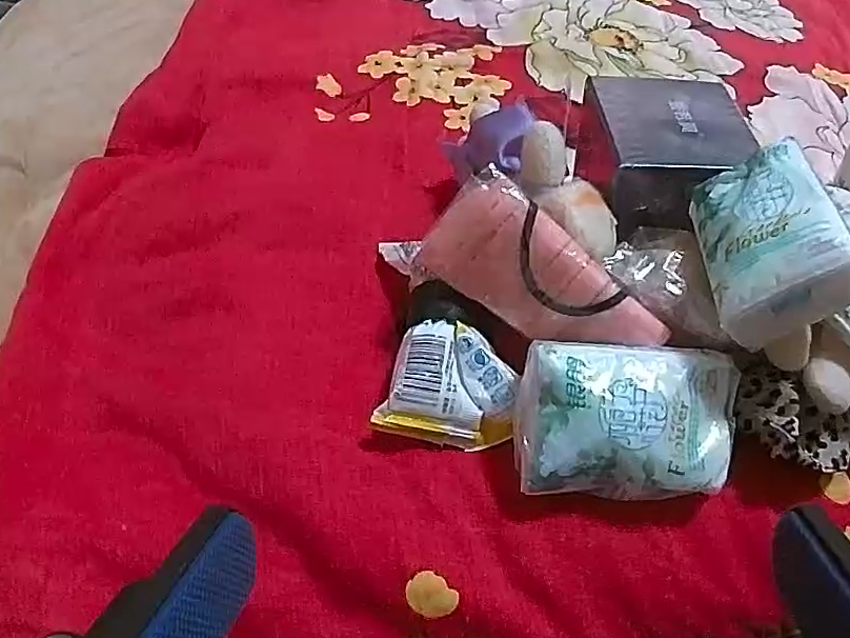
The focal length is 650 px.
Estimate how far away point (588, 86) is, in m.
0.300
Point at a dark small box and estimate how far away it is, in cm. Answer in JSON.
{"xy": [662, 139], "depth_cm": 27.1}
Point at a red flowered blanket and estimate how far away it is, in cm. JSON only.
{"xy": [200, 343], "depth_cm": 25.8}
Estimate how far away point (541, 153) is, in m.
0.266
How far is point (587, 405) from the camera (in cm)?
21.6
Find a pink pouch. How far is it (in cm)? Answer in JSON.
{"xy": [492, 243], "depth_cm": 24.1}
